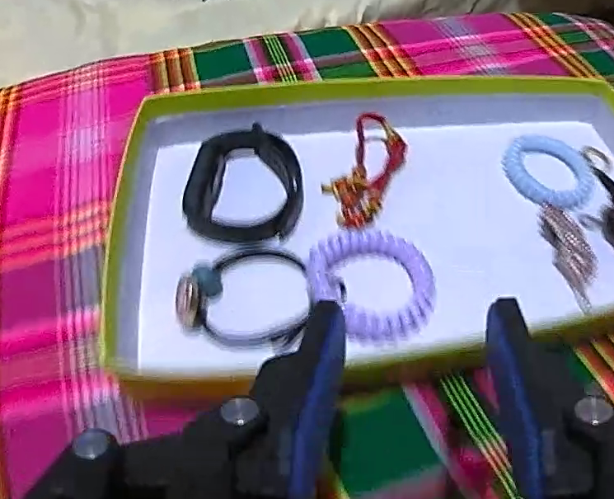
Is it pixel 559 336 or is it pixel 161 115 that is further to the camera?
pixel 161 115

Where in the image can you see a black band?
(244, 185)

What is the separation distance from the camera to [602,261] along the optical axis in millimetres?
220

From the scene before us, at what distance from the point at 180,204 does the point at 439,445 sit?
0.523 feet

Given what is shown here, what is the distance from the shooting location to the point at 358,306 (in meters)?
0.210

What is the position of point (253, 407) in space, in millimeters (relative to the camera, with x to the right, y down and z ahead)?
(-10, 28, 86)

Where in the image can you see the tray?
(242, 362)

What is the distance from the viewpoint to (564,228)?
228 mm

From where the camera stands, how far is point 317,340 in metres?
0.108

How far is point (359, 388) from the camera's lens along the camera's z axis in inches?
7.45

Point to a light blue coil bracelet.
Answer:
(545,169)

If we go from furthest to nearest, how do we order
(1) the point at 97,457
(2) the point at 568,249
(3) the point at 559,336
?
(2) the point at 568,249
(3) the point at 559,336
(1) the point at 97,457

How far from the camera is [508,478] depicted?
0.163 metres

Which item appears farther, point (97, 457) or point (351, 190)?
point (351, 190)

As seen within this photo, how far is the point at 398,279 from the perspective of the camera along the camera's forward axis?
21.7 centimetres

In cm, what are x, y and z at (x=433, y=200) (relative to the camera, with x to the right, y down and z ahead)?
(6.3, -2.4, 24.6)

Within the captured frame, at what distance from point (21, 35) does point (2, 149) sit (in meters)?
0.334

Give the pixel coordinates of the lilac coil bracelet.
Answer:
(371, 276)

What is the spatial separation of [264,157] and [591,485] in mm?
219

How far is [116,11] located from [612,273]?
56.5 centimetres

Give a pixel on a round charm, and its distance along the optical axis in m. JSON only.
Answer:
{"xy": [189, 300], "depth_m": 0.198}

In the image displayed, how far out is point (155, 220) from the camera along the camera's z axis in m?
0.238
